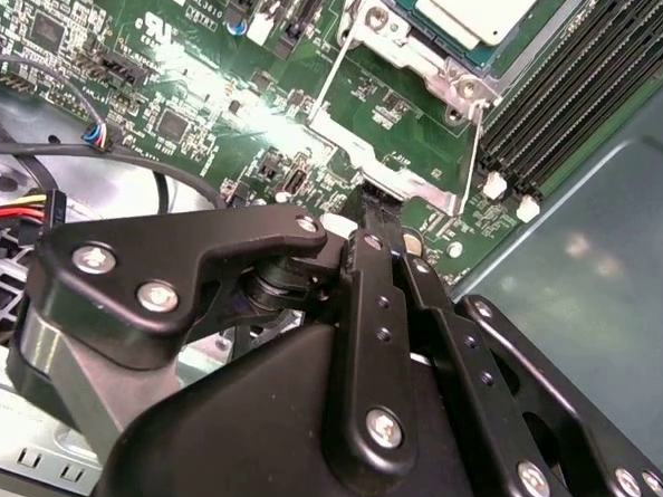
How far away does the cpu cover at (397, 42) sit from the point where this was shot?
16.9 centimeters
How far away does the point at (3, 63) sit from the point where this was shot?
18.4 centimeters
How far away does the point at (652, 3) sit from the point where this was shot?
16.1 centimeters
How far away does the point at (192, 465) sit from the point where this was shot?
5.4 centimeters
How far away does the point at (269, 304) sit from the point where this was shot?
11.0 centimeters
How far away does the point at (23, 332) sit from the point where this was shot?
7.3 centimeters
